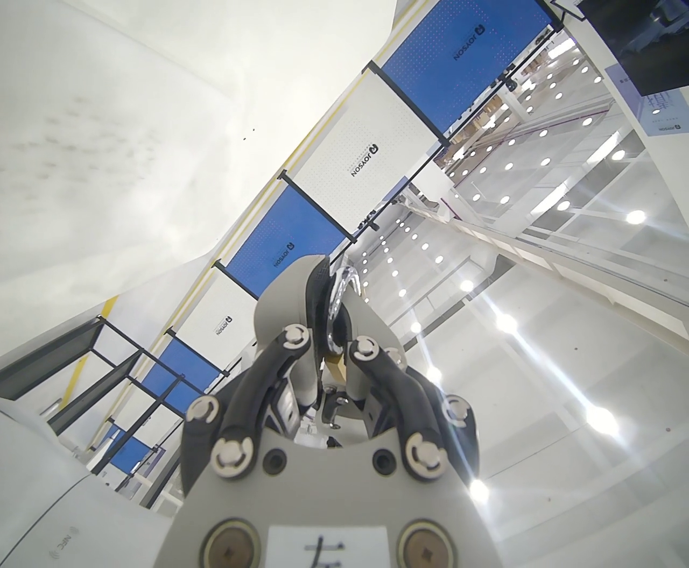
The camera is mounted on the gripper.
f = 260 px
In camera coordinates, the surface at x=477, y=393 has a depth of 8.38 metres.
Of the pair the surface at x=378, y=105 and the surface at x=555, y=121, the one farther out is the surface at x=555, y=121.
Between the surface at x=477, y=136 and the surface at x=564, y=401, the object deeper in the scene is the surface at x=477, y=136.
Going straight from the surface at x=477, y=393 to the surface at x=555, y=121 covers 10.46 metres.
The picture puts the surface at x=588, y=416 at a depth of 5.87 metres.
